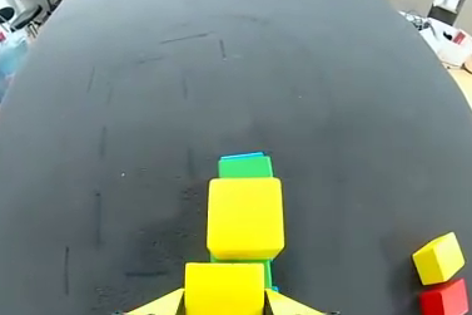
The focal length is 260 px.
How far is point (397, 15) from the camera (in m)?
0.312
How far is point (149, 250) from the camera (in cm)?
19.4
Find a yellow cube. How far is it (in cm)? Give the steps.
Location: (246, 211)
Edge pixels: (245, 178), (245, 260)
Apparent size = 260 - 178 = 82 px
Physical size ≈ 3.4 cm
Depth = focal length × physical size / apparent size = 260 × 3.4 / 82 = 10.8 cm
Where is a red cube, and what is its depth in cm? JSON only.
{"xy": [438, 300], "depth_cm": 13.7}
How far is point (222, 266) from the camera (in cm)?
10.5
